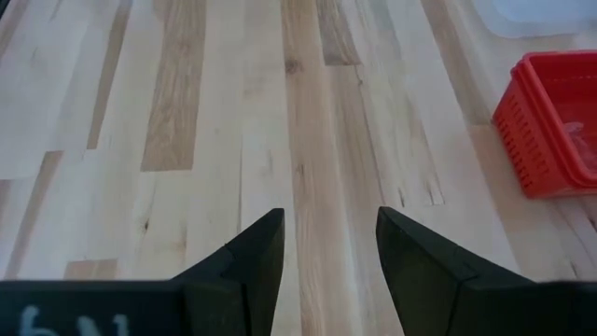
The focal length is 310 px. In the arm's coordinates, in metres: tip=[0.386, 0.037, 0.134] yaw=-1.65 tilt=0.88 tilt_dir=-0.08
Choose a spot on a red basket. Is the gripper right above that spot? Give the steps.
Red basket: at (546, 112)
Going straight down, the gripper lands at: (317, 288)
Offset right in the image ≈ 0.170 m
Offset up in the image ≈ 0.112 m
Image right, in the arm's axes = (cos(yaw), sin(yaw)) = (cos(-1.65), sin(-1.65)) = (-0.079, -0.997)
Image up, in the arm's axes = (-sin(yaw), cos(yaw)) = (0.997, -0.079)
Move = offset right × image right + offset up × image up = 0.170 × (-0.079, -0.997) + 0.112 × (0.997, -0.079) = (0.098, -0.178) m
New position = tip + move = (0.386, 0.037) + (0.098, -0.178) = (0.484, -0.141) m
Length of the move = √(0.098² + (-0.178)²) = 0.203 m
Lined up (within 0.02 m)? 0.203 ≥ 0.02, so no
